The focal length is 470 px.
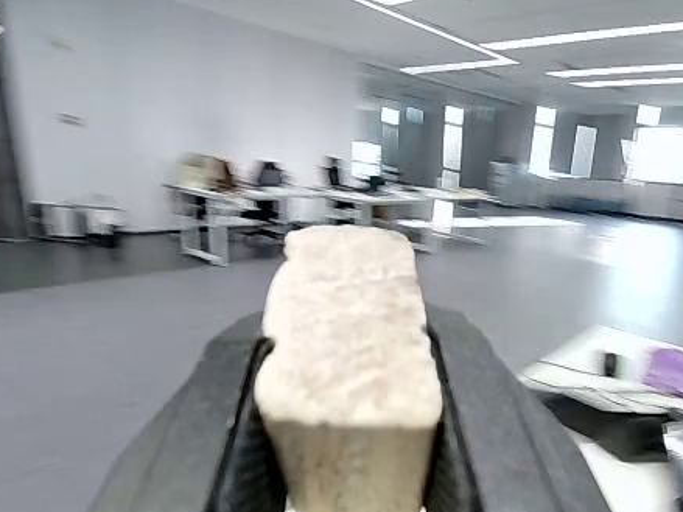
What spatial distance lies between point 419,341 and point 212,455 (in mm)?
31

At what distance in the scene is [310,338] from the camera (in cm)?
6.9

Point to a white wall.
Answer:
(123,84)

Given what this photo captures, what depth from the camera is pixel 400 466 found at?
63mm

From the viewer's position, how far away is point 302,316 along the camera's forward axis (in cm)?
7.3

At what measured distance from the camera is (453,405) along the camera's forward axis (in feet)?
0.190

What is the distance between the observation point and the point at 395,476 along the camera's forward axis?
6.5 cm

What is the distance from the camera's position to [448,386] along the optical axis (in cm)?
6.1

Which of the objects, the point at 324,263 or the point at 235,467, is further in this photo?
the point at 324,263

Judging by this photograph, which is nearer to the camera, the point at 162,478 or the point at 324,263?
the point at 162,478

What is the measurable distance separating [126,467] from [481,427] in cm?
4.3

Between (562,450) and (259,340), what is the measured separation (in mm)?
45

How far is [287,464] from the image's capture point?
0.216ft

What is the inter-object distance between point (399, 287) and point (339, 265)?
0.036 feet

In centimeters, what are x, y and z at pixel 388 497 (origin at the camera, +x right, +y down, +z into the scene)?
(0.7, 3.7, 6.8)

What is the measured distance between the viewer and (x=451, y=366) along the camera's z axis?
63 millimetres

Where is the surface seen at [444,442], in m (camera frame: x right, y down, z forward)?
(0.013, 0.024, 0.057)
